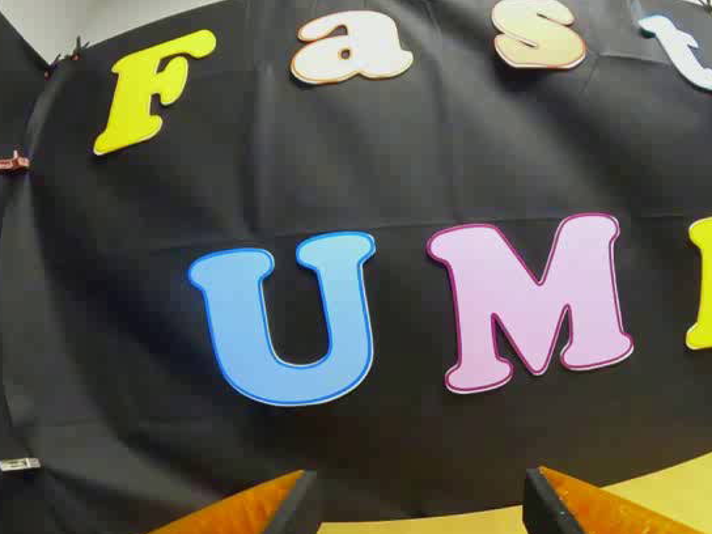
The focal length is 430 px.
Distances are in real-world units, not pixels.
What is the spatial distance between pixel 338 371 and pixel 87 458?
1.899 feet

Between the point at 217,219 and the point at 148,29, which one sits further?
the point at 148,29

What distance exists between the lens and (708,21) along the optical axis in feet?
2.212

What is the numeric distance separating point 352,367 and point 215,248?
0.351 metres

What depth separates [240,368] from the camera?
716 millimetres

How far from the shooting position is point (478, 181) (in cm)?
71.5

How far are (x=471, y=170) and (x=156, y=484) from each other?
0.949 m

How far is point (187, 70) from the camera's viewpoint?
2.735 ft

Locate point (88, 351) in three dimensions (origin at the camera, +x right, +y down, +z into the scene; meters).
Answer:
(-0.579, 0.190, 0.745)

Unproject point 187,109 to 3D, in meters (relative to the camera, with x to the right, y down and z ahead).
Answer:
(-0.380, -0.390, 0.811)

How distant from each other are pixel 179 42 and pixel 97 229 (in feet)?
1.832

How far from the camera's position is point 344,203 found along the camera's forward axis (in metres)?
0.735

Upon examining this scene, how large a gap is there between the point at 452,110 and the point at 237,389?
0.716 meters

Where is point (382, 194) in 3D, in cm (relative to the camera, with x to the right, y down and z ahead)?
(4.5, -14.6, 73.0)

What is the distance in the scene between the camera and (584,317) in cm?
66.3

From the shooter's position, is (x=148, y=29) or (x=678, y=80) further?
(x=148, y=29)

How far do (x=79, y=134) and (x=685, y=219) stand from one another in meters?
1.420

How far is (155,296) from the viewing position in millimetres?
753

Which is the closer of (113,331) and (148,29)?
(113,331)

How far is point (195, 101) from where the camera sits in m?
0.812

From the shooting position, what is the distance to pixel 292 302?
28.39 inches
